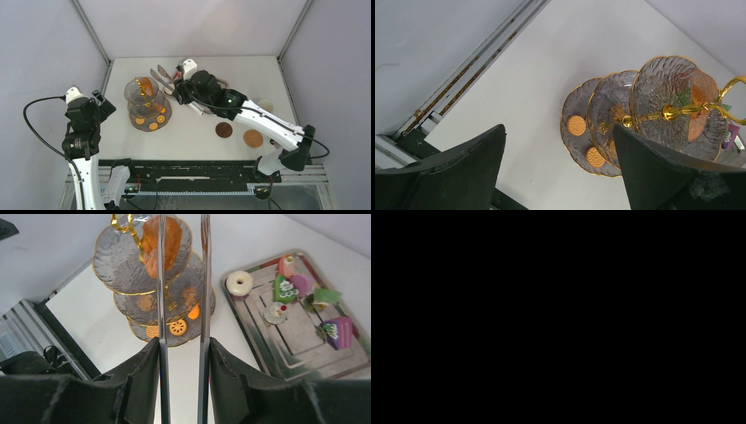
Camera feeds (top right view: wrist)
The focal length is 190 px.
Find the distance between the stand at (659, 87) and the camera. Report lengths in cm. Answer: Estimated at 26 cm.
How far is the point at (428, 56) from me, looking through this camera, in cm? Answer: Roughly 36 cm from the viewpoint.
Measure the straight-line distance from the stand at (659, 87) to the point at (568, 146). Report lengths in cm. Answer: Around 25 cm, point to point.
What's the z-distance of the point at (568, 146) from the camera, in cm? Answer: It's about 45 cm away.
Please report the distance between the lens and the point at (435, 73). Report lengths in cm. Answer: Somewhere near 41 cm.
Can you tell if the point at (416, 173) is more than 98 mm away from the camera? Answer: No.
